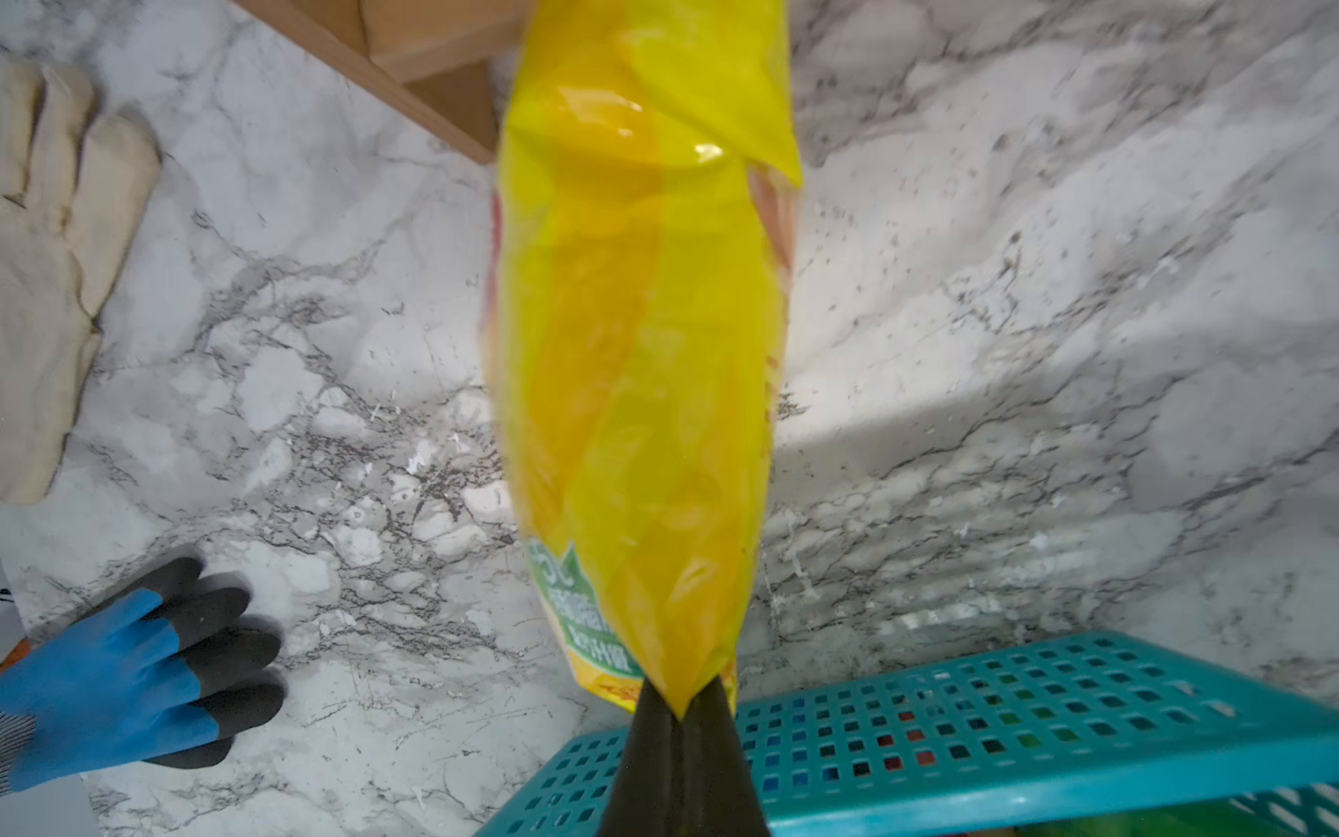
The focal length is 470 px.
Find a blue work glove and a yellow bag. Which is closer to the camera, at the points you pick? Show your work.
Blue work glove: pixel (118, 692), depth ~ 28.3 cm
Yellow bag: pixel (648, 167), depth ~ 8.3 cm
Comparison: 8.3 < 28.3
Answer: yellow bag
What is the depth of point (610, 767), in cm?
21.0
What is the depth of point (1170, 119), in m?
0.181
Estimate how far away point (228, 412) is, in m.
0.271
